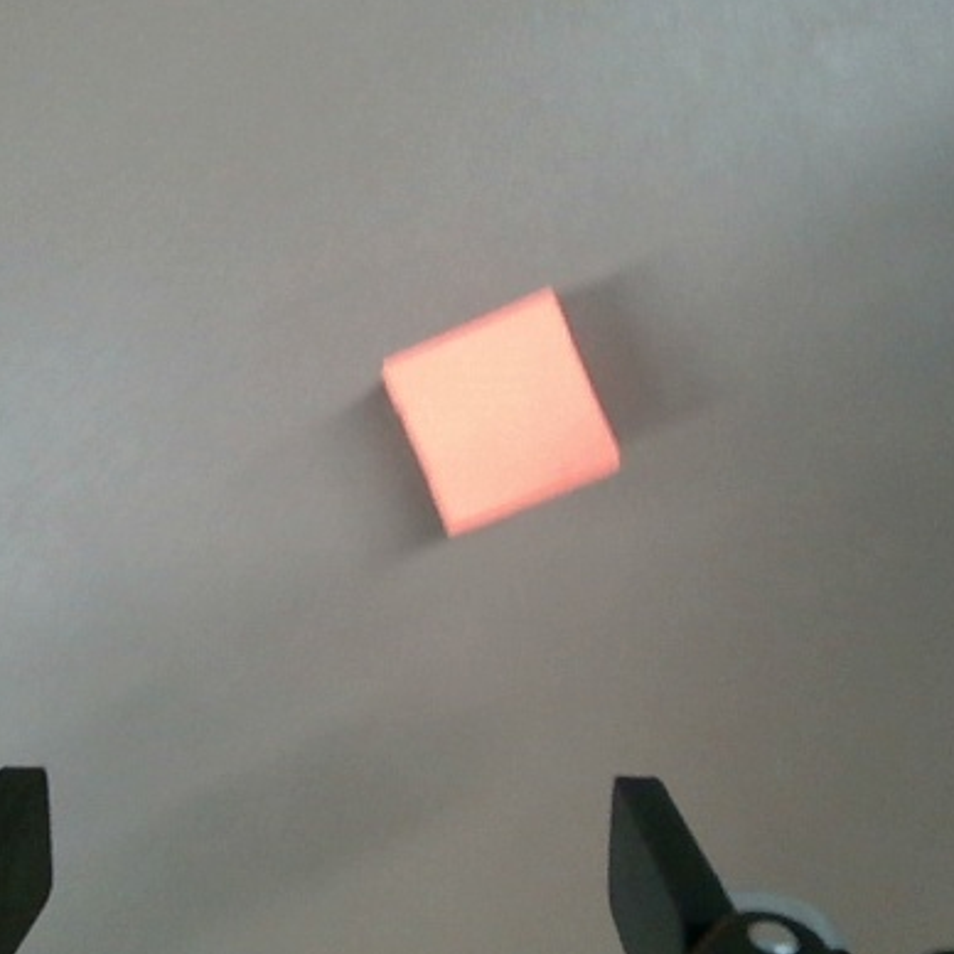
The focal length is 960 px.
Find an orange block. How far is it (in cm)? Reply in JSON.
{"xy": [495, 399], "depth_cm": 30.0}
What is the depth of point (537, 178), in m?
0.347
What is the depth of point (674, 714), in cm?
37.2
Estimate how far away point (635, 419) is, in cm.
35.7
